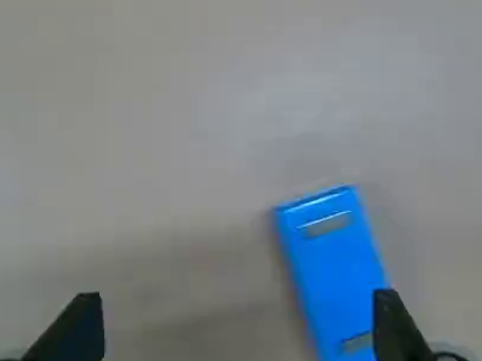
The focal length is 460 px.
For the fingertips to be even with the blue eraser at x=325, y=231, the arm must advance 13 centimetres.
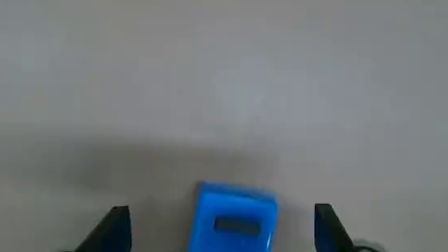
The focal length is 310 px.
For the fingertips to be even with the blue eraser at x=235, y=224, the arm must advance 3 centimetres.
